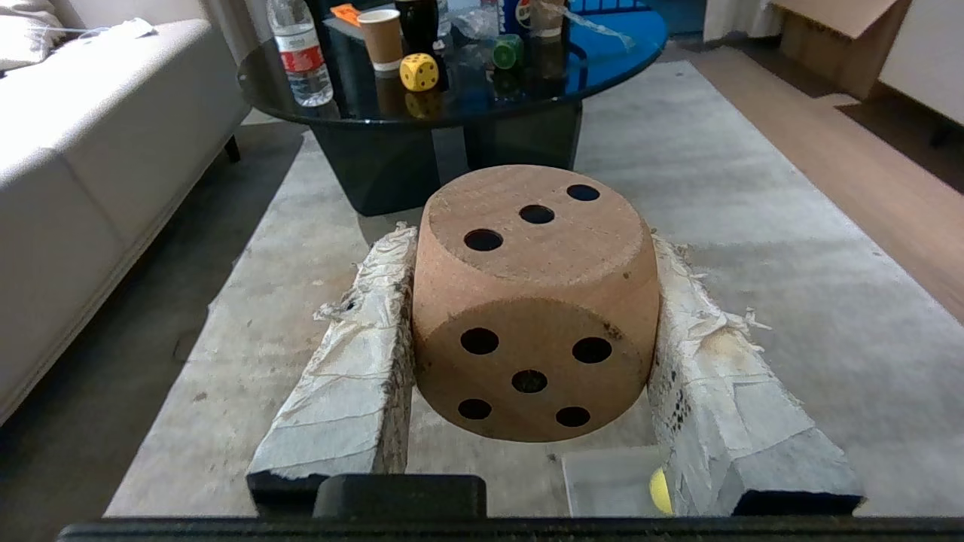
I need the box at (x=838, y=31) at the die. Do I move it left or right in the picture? Left
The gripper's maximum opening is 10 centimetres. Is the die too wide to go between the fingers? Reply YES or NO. NO
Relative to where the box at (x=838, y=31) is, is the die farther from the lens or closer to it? Closer
